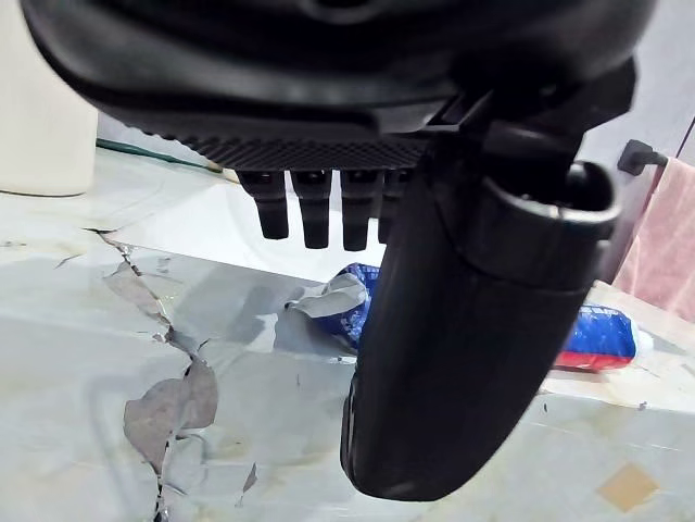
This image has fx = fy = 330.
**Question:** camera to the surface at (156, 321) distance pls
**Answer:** 12.5 cm.

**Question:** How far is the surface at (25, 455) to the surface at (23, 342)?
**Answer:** 4.9 cm.

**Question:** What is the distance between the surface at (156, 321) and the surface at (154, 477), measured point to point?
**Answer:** 6.6 cm.

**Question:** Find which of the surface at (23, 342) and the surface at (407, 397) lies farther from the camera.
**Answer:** The surface at (23, 342).

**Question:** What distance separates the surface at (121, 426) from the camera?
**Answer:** 12.6 cm.

